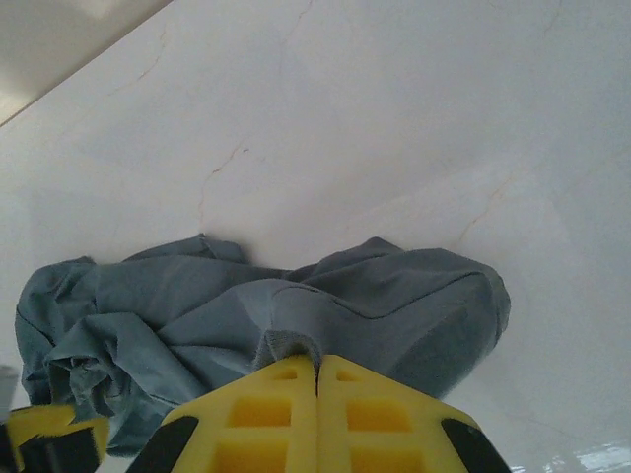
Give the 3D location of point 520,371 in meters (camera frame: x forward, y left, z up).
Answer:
(0.316, -0.170, -0.111)

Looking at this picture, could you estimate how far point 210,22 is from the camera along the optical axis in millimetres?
446

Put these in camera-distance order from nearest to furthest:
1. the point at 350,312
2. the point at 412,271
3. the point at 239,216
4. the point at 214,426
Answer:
the point at 214,426, the point at 350,312, the point at 412,271, the point at 239,216

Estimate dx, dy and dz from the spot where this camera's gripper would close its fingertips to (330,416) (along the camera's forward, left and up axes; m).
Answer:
(-0.029, -0.002, 0.003)

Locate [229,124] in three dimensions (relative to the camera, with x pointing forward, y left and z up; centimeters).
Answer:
(42.6, 9.3, 12.3)

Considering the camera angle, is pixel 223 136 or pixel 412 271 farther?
pixel 223 136

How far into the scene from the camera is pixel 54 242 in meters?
0.502

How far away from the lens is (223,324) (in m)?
0.367

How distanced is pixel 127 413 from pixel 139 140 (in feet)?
1.010

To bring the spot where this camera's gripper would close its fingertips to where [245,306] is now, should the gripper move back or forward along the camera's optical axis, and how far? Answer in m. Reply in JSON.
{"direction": "forward", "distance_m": 0.265}

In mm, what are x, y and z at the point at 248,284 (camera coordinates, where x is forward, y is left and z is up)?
(368, 61, -45)

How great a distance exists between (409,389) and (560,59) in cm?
36.1

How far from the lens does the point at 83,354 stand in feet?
1.274

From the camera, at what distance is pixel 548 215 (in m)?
0.318

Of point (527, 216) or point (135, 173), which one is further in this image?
point (135, 173)

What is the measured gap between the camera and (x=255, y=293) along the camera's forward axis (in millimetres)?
351

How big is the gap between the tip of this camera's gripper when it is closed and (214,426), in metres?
0.037

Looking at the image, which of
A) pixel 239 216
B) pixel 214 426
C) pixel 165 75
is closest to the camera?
pixel 214 426

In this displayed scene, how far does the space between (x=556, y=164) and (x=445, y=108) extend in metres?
0.105

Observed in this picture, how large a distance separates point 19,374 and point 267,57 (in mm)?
512

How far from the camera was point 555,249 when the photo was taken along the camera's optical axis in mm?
314

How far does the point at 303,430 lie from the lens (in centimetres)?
6.1

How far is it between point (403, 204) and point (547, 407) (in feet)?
0.666

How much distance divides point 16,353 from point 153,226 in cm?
27.3

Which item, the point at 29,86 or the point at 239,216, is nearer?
the point at 239,216

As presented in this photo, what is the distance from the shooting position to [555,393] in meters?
0.307

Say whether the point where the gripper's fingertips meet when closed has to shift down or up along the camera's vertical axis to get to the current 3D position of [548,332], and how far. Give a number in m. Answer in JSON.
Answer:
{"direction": "down", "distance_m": 0.044}
